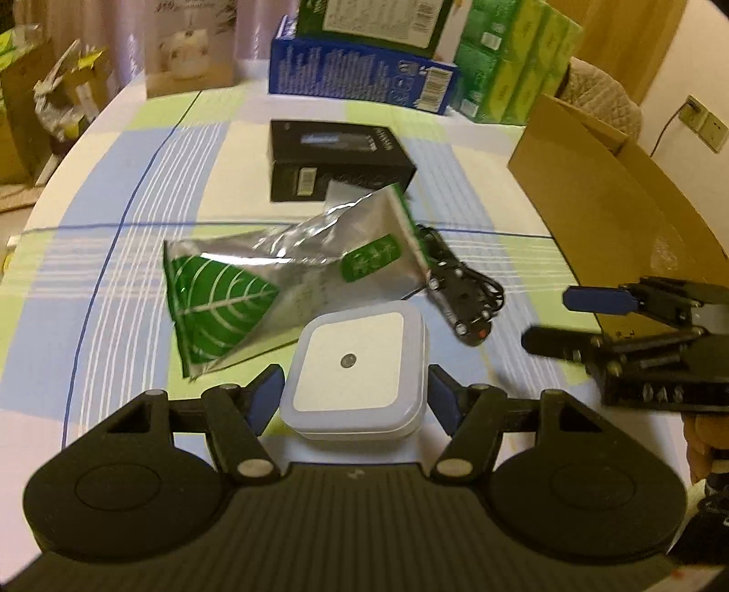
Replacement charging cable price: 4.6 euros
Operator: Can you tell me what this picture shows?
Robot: It shows a black gripper around a pale, rounded square object over a table with a pastel checked cloth, with a shiny packet and several boxes behind it.
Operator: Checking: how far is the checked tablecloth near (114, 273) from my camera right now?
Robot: 214 millimetres
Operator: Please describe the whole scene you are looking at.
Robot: A table covered with a pastel blue, white and yellow-green checked cloth holds a silver and green packet, a coiled black cable and a black box. More boxes, including blue and green ones, stand at the far end, and a cardboard box is on the right. In front, black gripper jaws are on either side of a pale, rounded square object.
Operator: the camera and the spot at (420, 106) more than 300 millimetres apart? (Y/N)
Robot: Y
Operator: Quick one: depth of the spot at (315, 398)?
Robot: 133 millimetres
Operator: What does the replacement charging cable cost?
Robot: 4.6 euros
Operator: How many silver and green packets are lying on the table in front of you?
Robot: Just one
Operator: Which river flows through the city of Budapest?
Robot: The Danube flows through Budapest.
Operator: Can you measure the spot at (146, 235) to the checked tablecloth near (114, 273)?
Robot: 44 millimetres
